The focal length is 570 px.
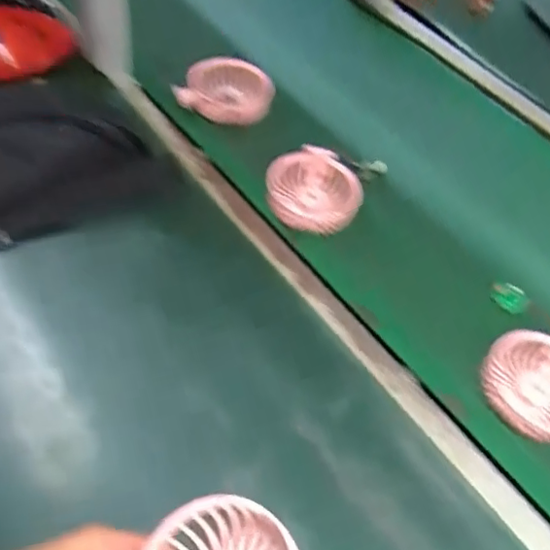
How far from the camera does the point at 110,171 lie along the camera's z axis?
0.532m

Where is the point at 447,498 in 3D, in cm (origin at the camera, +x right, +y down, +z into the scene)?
(12.7, 16.4, 42.1)

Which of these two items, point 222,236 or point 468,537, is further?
point 222,236

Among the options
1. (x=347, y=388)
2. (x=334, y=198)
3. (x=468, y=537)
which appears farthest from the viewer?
(x=334, y=198)

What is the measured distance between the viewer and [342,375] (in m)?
0.464

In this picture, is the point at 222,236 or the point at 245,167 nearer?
the point at 222,236

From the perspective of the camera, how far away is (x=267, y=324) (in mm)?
481

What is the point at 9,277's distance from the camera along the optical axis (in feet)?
1.641

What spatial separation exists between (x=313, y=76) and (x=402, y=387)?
0.817 m

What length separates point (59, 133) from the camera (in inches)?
20.44

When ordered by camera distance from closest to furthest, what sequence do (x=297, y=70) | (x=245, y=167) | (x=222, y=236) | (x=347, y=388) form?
(x=347, y=388) < (x=222, y=236) < (x=245, y=167) < (x=297, y=70)

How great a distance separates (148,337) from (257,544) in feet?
0.705

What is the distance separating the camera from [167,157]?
0.540m

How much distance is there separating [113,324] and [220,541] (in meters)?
0.227

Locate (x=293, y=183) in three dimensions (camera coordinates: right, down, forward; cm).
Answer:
(2.0, -9.8, 61.1)

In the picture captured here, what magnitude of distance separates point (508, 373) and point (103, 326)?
34.7cm

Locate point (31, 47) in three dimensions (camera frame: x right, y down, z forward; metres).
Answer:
(-0.288, -0.270, 0.679)

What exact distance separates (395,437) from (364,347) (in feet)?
0.300

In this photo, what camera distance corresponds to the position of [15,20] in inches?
24.80

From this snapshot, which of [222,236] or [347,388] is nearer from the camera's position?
[347,388]

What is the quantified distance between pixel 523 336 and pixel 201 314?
0.279 metres

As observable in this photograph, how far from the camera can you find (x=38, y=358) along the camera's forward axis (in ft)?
1.584

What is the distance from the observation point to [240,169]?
2.134 feet
